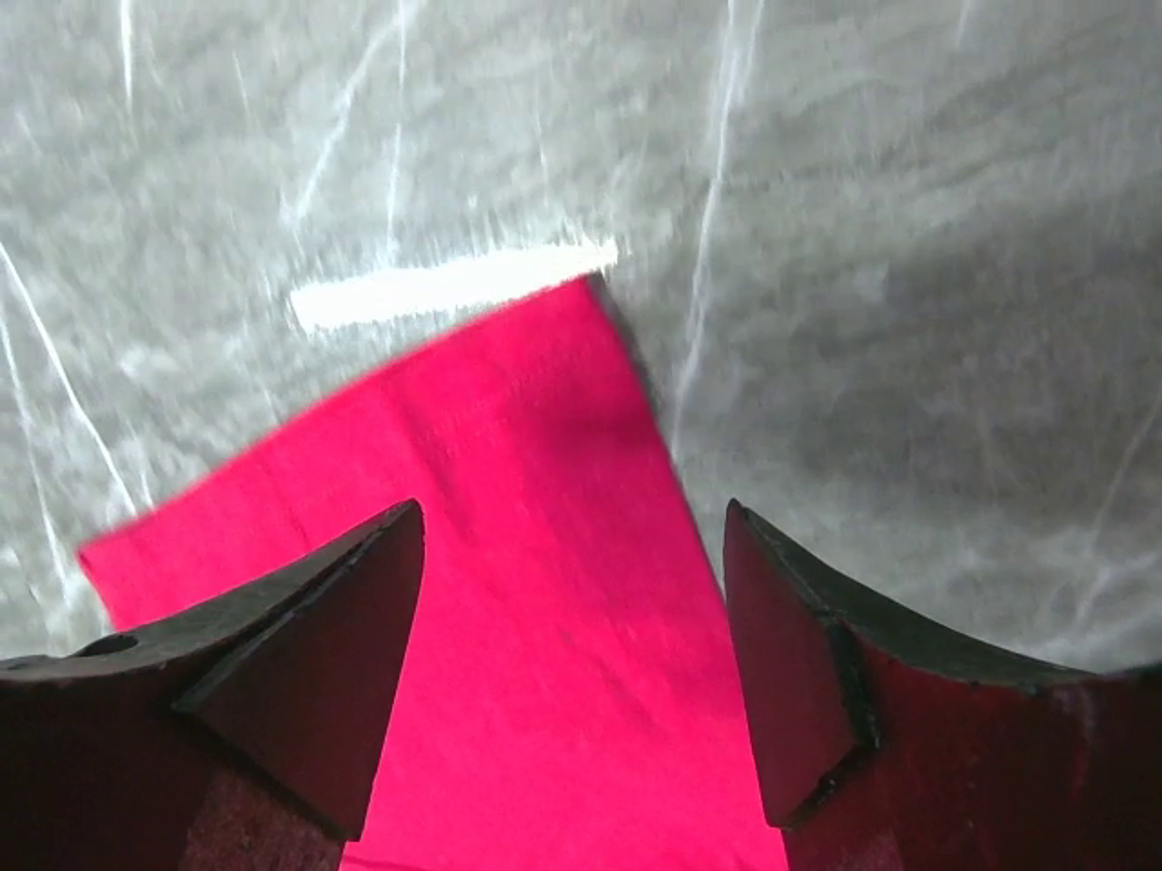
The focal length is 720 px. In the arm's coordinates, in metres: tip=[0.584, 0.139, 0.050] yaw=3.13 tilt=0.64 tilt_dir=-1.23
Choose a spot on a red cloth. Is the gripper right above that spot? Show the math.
Red cloth: pixel (567, 735)
Going straight down, the gripper lands at: (603, 476)
Offset right in the picture ≈ -0.010 m
Offset up in the picture ≈ -0.079 m
Picture right, in the arm's axes = (cos(yaw), sin(yaw)) = (cos(3.13), sin(3.13)) = (-1.000, 0.012)
Picture up, in the arm's axes = (-sin(yaw), cos(yaw)) = (-0.012, -1.000)
Move = offset right * picture right + offset up * picture up = -0.010 * (-1.000, 0.012) + (-0.079) * (-0.012, -1.000) = (0.011, 0.079) m
Goal = tip + move = (0.584, 0.139) + (0.011, 0.079) = (0.595, 0.218) m
Length of the move = sqrt(0.011^2 + 0.079^2) = 0.080 m
Lined up (within 0.02 m)? 0.080 >= 0.02, so no
